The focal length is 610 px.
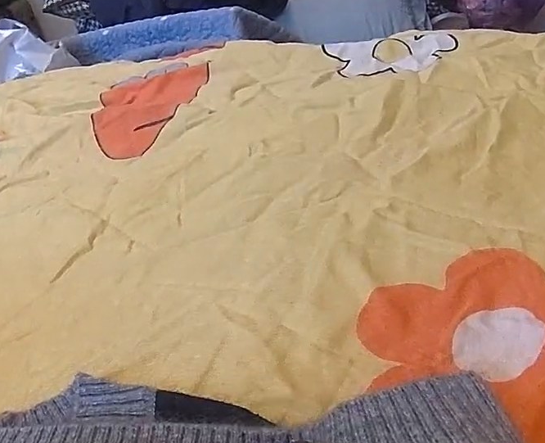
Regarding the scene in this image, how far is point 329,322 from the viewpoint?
0.209 meters

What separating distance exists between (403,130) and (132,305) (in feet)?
0.590

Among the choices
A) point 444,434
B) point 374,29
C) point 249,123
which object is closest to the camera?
point 444,434

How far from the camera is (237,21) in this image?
2.349 ft

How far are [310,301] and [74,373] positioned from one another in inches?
3.56

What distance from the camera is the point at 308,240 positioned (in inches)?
10.10

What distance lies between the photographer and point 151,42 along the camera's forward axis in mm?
734

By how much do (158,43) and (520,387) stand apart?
65.8 centimetres

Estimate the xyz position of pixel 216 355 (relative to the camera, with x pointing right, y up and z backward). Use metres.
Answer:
(-0.019, -0.046, -0.204)

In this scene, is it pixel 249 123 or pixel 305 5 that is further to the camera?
pixel 305 5

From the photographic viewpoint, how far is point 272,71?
1.481 ft

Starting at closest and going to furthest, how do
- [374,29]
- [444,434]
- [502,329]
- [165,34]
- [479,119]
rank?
[444,434], [502,329], [479,119], [165,34], [374,29]

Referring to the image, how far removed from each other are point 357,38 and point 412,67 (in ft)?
4.020

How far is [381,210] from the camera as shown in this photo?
0.875 feet

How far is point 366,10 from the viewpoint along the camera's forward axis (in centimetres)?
156.8

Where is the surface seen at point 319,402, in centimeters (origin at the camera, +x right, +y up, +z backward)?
(1.5, -5.3, -17.7)

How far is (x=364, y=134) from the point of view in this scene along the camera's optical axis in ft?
1.095

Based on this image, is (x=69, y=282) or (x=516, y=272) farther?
(x=69, y=282)

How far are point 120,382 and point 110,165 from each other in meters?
0.192

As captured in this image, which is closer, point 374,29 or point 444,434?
point 444,434

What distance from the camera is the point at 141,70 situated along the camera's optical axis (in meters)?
0.550

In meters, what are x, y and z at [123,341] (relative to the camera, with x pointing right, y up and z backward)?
(-0.055, -0.045, -0.220)

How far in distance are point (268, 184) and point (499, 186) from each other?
0.114 metres
